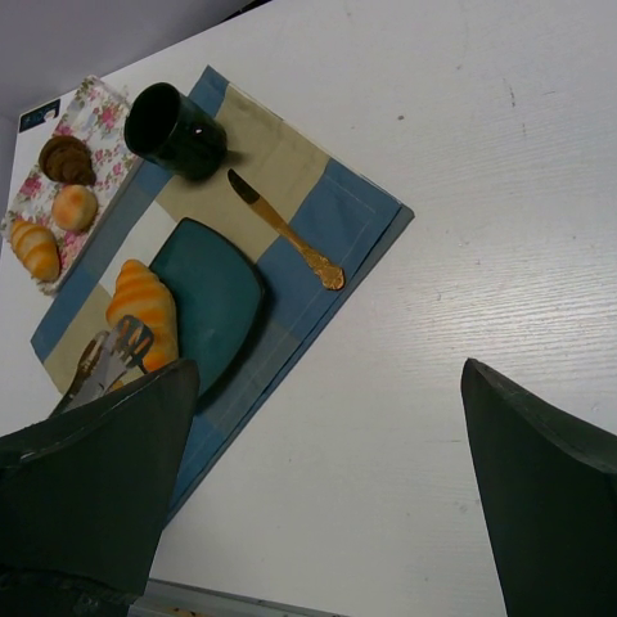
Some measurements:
<question>If only the left half of the picture were blacked out, would the dark cup be mostly blacked out too?</question>
<answer>yes</answer>
<question>If this image were projected onto a see-through screen, is the dark cup on the right or left for viewers on the projector's side?</question>
<answer>left</answer>
